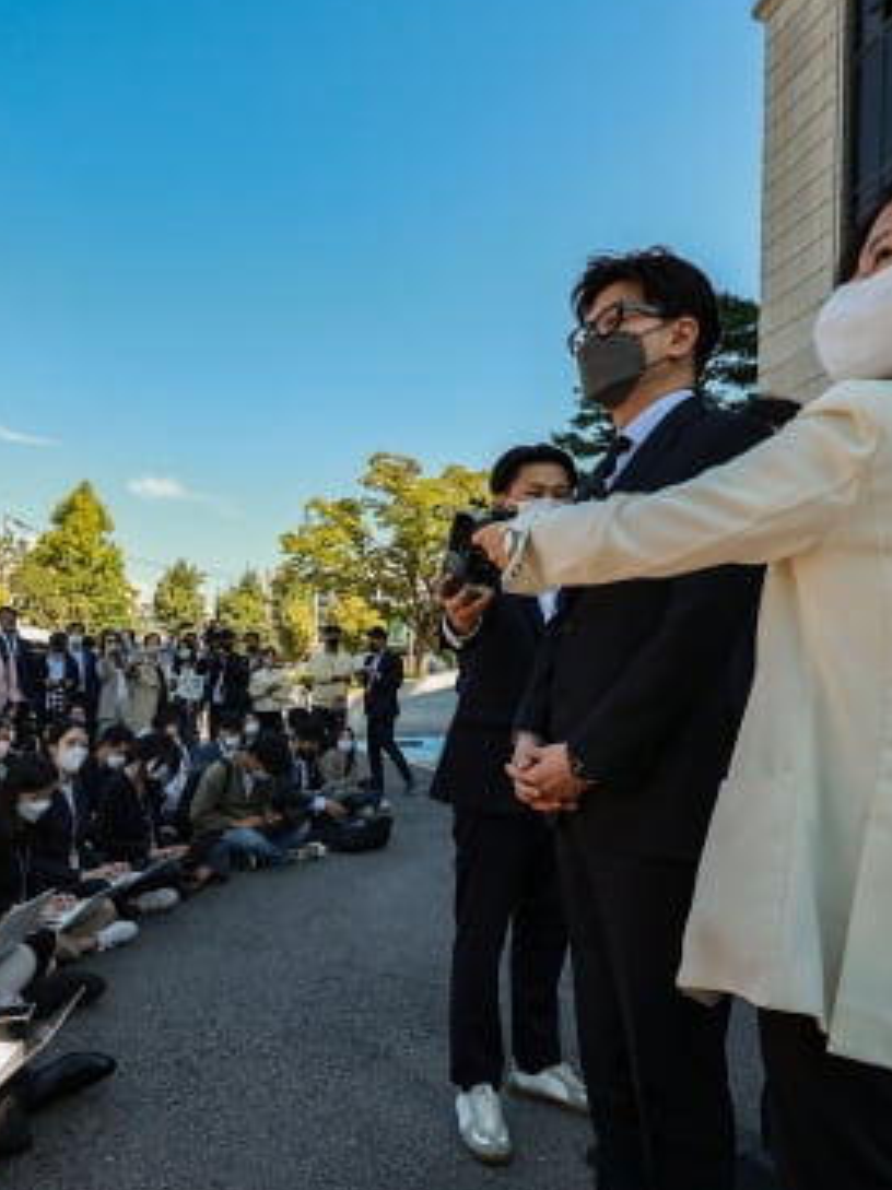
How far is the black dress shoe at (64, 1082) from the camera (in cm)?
311.0
